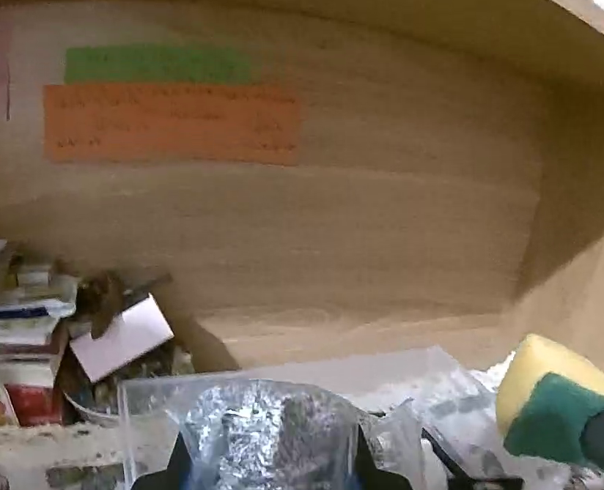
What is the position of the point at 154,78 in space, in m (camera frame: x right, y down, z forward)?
(-0.110, -0.132, 0.320)

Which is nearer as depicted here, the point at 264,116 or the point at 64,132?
the point at 64,132

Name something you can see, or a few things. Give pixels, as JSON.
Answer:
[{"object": "clear plastic box", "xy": [141, 408]}]

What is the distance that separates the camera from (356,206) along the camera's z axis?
0.423 meters

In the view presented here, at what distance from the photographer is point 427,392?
0.401 m

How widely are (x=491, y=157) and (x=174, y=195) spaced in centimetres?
33.1

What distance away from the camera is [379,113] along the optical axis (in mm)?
398

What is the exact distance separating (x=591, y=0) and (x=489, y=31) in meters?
0.103

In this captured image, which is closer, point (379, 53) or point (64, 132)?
point (64, 132)

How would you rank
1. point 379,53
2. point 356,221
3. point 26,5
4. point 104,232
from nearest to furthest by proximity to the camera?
point 26,5
point 104,232
point 379,53
point 356,221

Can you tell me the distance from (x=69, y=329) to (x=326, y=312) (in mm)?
251

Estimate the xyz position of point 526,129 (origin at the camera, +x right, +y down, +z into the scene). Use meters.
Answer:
(0.257, -0.142, 0.463)

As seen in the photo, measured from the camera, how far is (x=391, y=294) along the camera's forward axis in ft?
1.553

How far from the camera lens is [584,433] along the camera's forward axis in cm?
13.3

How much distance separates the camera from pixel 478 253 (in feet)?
1.635

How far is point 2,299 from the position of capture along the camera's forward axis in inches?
9.33

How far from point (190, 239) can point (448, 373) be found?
0.242 m

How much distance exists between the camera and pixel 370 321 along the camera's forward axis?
47.5 centimetres
